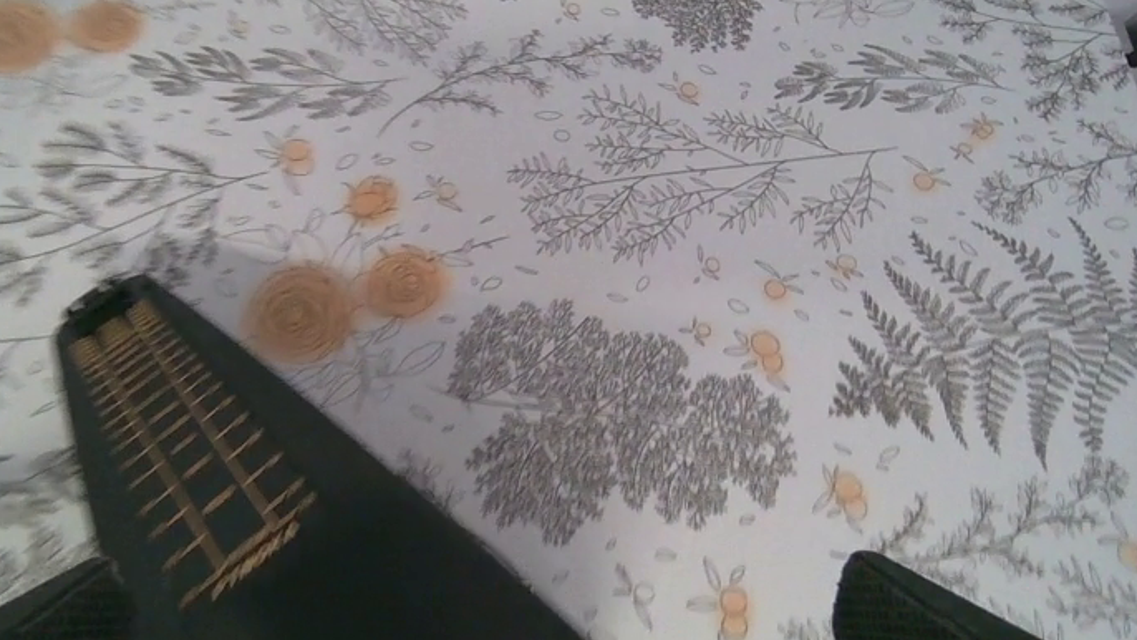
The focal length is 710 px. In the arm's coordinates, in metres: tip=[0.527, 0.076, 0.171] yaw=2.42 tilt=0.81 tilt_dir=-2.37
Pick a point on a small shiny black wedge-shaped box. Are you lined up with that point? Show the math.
Small shiny black wedge-shaped box: at (342, 622)
Where the gripper would land if it went straight down: (474, 606)
Error right in the picture: about -0.027 m
Error up in the picture: about -0.004 m
Picture right, in the arm's axes = (cos(yaw), sin(yaw)) = (cos(2.42), sin(2.42)) = (-0.751, 0.661)
Picture up, in the arm's axes = (-sin(yaw), cos(yaw)) = (-0.661, -0.751)
Move = error right * picture right + error up * picture up = -0.027 * (-0.751, 0.661) + (-0.004) * (-0.661, -0.751) = (0.023, -0.015) m
New position = tip + move = (0.527, 0.076) + (0.023, -0.015) = (0.550, 0.061) m
Length of the move = sqrt(0.023^2 + (-0.015)^2) = 0.027 m
Lined up (within 0.02 m)? 0.027 >= 0.02, so no
